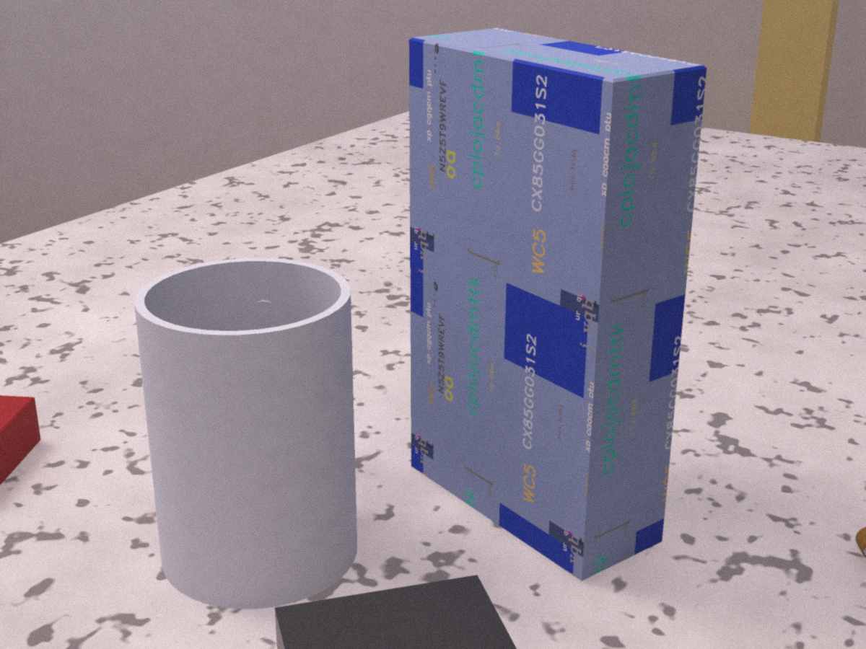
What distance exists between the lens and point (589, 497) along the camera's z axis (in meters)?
0.368

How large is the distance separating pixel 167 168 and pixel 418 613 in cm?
314.7

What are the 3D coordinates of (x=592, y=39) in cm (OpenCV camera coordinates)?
(43.4, -77.5, 309.8)

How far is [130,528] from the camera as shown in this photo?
0.409 m

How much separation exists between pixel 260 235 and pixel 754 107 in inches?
89.99

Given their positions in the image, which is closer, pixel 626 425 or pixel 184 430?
pixel 184 430

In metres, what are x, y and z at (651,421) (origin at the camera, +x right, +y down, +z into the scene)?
(0.072, 0.032, 0.375)

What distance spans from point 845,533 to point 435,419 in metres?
0.153

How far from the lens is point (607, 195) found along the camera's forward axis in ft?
1.078

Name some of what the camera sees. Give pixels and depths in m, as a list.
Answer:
- mug (250, 428): 0.341 m

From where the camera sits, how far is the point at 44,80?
3188 mm

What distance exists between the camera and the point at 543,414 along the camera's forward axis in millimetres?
375

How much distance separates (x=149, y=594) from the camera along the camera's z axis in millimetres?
373

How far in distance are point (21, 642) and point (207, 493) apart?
73mm

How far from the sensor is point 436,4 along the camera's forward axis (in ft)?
10.090

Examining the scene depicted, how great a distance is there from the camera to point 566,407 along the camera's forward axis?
1.195 feet

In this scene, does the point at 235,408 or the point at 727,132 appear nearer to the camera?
the point at 235,408

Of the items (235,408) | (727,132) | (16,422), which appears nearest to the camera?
(235,408)
